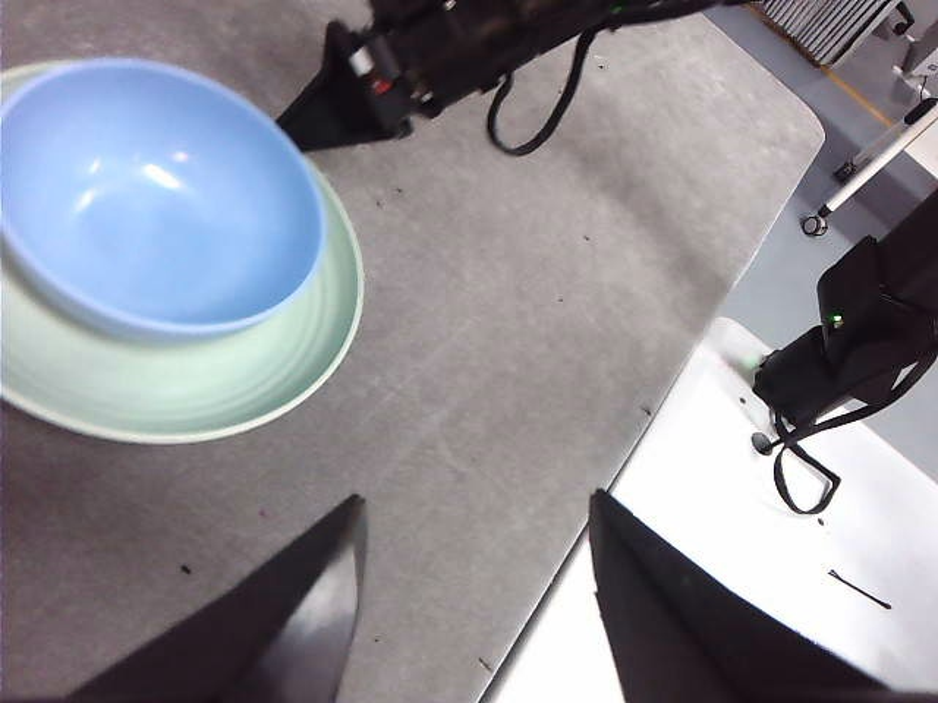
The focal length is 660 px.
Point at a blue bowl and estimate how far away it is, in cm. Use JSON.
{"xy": [164, 213], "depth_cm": 35.2}
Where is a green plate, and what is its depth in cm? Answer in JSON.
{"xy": [95, 384], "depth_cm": 31.6}
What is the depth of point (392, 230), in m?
0.474
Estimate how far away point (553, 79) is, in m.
0.663
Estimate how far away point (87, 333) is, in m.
0.319
